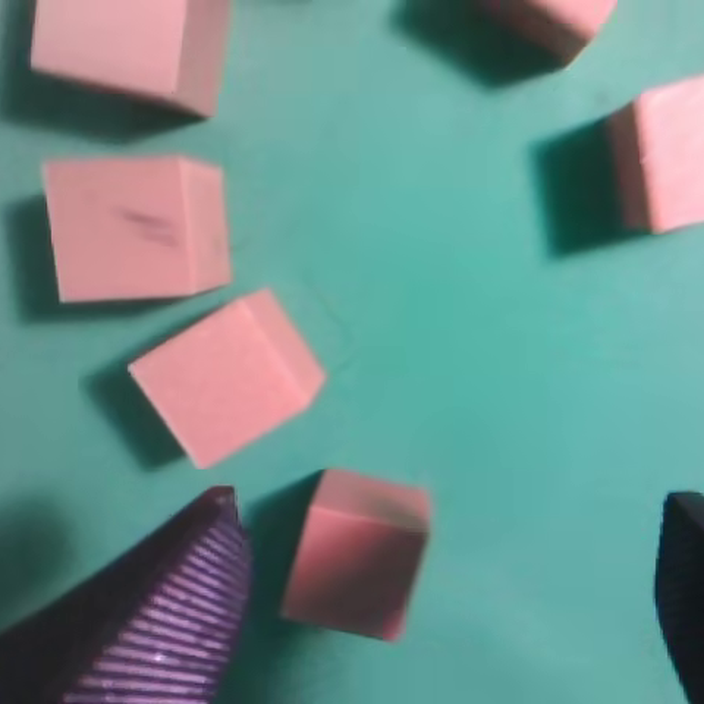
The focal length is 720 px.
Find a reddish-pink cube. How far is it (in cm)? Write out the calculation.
Pixel: (138, 223)
Opposite edges: (134, 158), (141, 299)
Span in pixels = sqrt((141 - 134)^2 + (299 - 158)^2) = 141 px
Real span ≈ 3.0 cm
Depth = focal length * real span / span in pixels = 720 * 3.0 / 141 = 15.3 cm
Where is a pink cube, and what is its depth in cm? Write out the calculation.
Pixel: (239, 373)
Opposite edges: (164, 419), (299, 336)
Span in pixels = sqrt((299 - 164)^2 + (419 - 336)^2) = 158 px
Real span ≈ 3.8 cm
Depth = focal length * real span / span in pixels = 720 * 3.8 / 158 = 17.3 cm
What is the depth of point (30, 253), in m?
0.19
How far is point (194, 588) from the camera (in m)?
0.10
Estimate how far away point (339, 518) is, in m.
0.17
